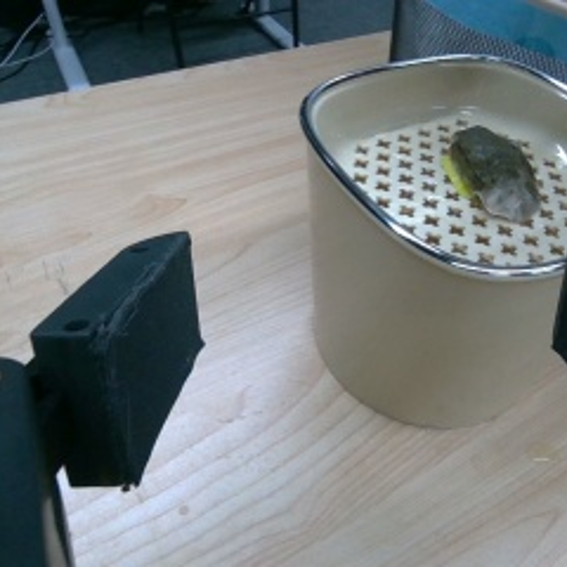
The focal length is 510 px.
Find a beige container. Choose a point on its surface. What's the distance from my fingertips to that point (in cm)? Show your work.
Where the fingertips would meet: at (370, 261), depth ~ 10.8 cm
Beige container: at (435, 277), depth ~ 17.5 cm
Ahead = object depth - fingertip depth = 17.5 - 10.8 = 6.7 cm
Right of the fingertips ~ 2.5 cm
Down from the fingertips ~ 0.2 cm
Straight-line distance = sqrt(ahead**2 + right**2 + down**2) = sqrt(6.7**2 + 2.5**2 + 0.2**2) = 7.2 cm
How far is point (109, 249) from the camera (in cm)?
32.7
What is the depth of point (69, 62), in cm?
167.0
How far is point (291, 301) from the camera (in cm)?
31.4
